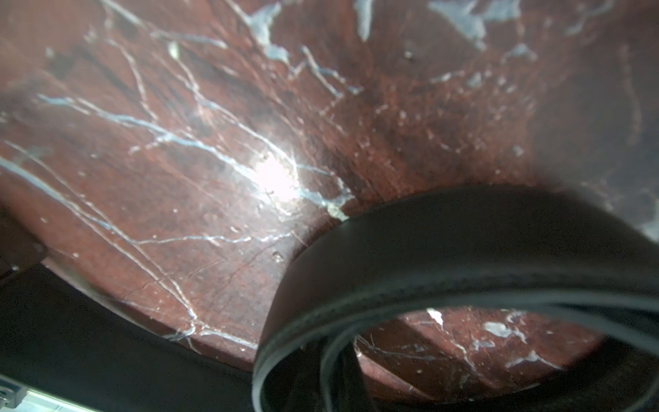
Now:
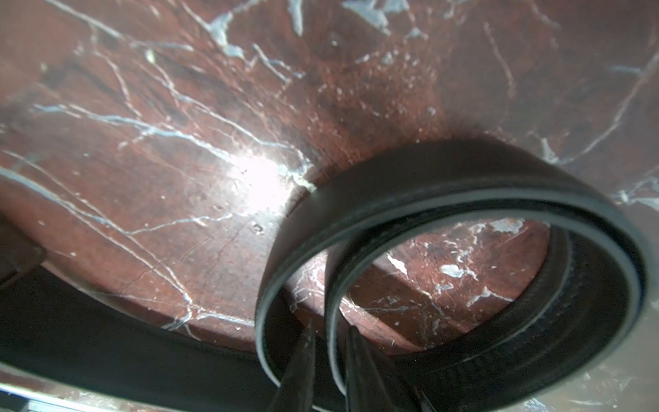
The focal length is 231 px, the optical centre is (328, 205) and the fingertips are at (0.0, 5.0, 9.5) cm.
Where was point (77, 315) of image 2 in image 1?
[74, 319]
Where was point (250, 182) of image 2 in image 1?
[276, 206]
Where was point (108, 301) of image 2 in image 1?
[109, 305]
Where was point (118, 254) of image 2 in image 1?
[123, 261]
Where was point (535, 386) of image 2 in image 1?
out of view
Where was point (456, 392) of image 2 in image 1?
out of view
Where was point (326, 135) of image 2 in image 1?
[375, 165]
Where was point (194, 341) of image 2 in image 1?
[195, 355]
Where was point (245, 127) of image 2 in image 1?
[278, 145]
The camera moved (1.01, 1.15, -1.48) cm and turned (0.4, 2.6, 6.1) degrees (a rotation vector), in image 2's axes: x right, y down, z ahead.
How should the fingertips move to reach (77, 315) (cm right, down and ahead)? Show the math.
Match in image 1: (74, 319)
Lens distortion: small
Without the rotation = (74, 319) rotated by (-0.4, -2.6, -6.1) degrees = (63, 356)
Disparity in y = 356 − 315 = 41 px
Pixels from centre = 356 − 205 = 151 px
Depth = (focal length × move down − pixels from centre × move ahead) ÷ disparity = (231 × 1.15 − 151 × (-1.48)) ÷ 41 = (265.65 − (-223.48)) ÷ 41 = 489.13 ÷ 41 = 11.9 cm
Right of the camera ≈ -13.0 cm
Down from the camera ≈ 5.3 cm
From the fingertips = (right, down, depth) − fingertips = (-13.0, 5.3, 11.9) − (0.0, 5.0, 9.5) = (-13.0, 0.3, 2.4) cm
Between the fingers? no
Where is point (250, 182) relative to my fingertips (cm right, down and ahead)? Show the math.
Match in image 1: (276, 206)
Lens distortion: small
Without the rotation = (276, 206) rotated by (-0.4, -2.6, -6.1) degrees = (265, 214)
Disparity in y = 214 − 182 = 32 px
Pixels from centre = 214 − 205 = 9 px
Depth = (focal length × move down − pixels from centre × move ahead) ÷ disparity = (231 × 1.15 − 9 × (-1.48)) ÷ 32 = (265.65 − (-13.32)) ÷ 32 = 278.97 ÷ 32 = 8.7 cm
Right of the camera = (x − centre x) × depth ÷ focal length = (250 − 328) × 8.7 ÷ 231 = -2.9 cm
Down from the camera = (y − centre y) × depth ÷ focal length = (182 − 205) × 8.7 ÷ 231 = -0.9 cm
From the fingertips = (right, down, depth) − fingertips = (-2.9, -0.9, 8.7) − (0.0, 5.0, 9.5) = (-2.9, -5.9, -0.8) cm
Between the fingers? no
